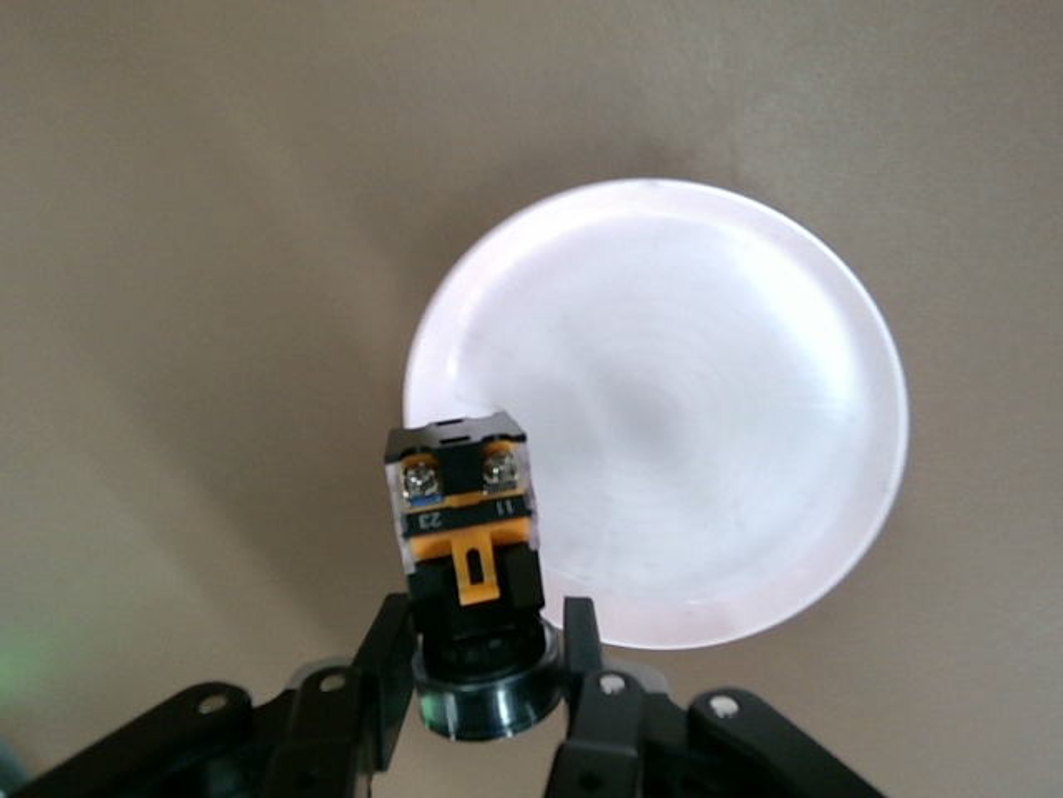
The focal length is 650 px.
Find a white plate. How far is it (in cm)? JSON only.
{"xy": [695, 369], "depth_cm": 24.5}
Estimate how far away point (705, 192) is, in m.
0.216
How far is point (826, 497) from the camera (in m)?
0.244
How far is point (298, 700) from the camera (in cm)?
11.2
